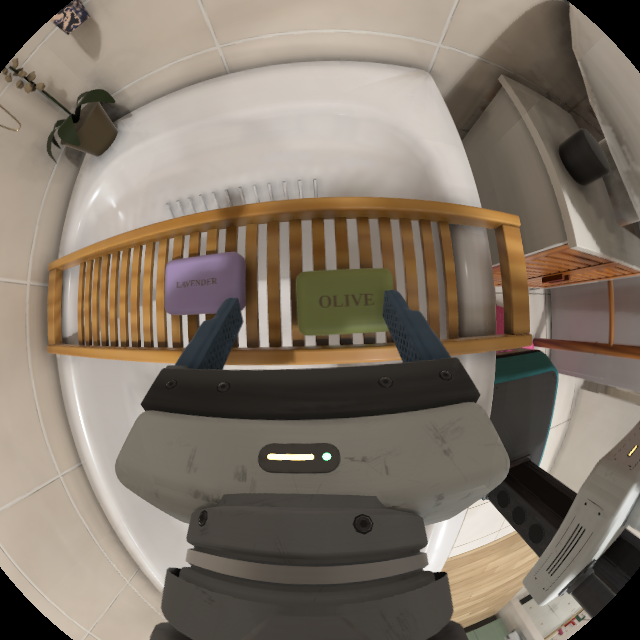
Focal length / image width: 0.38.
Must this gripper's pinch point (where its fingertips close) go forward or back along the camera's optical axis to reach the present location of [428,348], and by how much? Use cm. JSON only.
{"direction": "back", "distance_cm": 6.2}

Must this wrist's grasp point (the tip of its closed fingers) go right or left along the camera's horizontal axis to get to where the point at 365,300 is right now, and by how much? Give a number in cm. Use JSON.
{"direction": "right", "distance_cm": 4.2}

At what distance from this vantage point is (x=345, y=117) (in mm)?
246

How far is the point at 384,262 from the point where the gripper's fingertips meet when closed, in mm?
97

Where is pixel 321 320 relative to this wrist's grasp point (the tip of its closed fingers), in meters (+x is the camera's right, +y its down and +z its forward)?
(0.007, 0.010, 0.030)

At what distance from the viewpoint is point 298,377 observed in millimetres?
74

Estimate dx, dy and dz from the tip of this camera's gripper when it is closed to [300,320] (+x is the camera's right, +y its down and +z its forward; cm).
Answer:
(-1.0, 1.0, 3.2)

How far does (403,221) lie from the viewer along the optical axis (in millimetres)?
218

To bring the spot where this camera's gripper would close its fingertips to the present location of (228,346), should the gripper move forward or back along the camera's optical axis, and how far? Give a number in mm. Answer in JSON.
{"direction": "back", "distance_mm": 26}

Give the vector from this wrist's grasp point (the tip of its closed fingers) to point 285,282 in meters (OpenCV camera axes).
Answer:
(-0.068, -0.071, 0.350)

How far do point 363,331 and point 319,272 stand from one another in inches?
2.35

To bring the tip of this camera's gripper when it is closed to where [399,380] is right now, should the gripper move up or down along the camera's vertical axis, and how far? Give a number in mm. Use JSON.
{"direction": "down", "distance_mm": 28}

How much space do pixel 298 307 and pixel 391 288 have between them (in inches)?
3.06

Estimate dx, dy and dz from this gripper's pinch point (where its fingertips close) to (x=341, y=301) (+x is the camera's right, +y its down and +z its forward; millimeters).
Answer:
(23, -5, 29)

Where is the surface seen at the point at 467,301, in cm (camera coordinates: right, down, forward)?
(15.5, -1.9, 22.4)

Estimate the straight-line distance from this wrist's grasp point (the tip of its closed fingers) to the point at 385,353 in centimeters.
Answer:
8.1

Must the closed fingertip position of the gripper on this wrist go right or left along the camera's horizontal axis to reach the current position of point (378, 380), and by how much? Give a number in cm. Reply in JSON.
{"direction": "right", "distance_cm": 2.4}

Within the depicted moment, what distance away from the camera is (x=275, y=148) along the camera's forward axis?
285 millimetres

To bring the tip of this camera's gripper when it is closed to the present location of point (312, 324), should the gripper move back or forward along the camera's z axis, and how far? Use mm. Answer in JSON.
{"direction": "forward", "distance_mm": 30}

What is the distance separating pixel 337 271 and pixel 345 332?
0.050 meters
